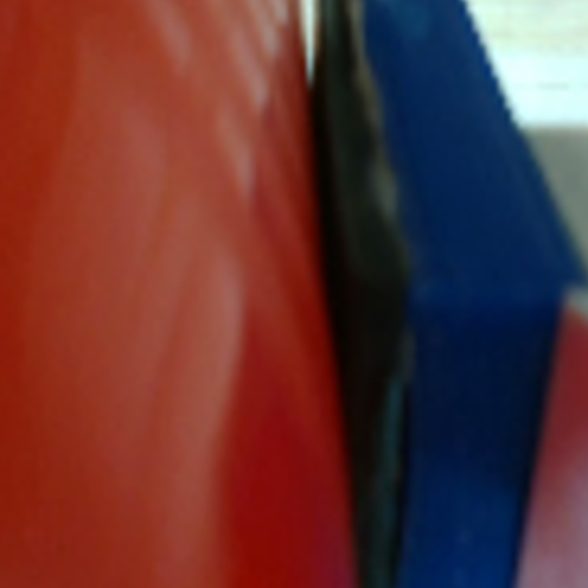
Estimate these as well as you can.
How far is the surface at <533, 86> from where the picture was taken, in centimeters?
Maybe 36.4 cm.
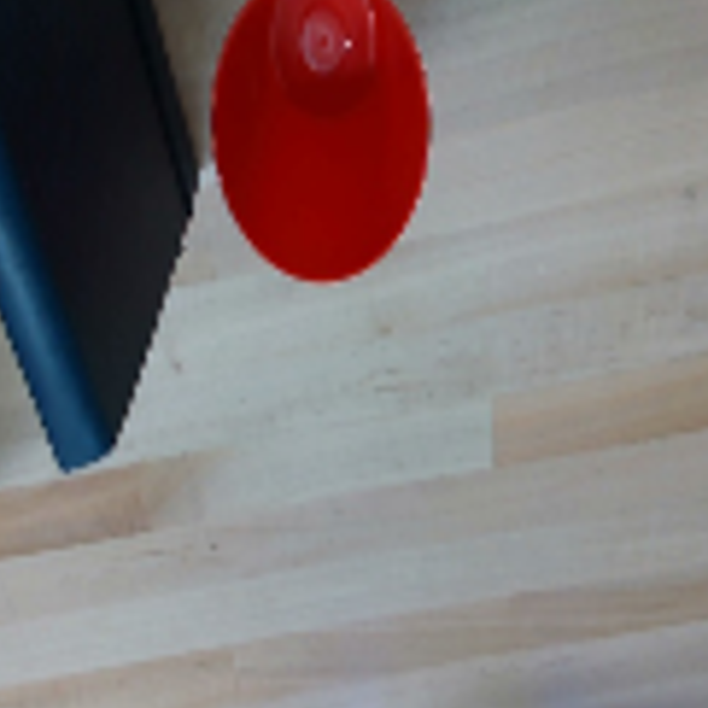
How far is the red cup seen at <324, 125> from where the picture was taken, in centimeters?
Maybe 30.7 cm.
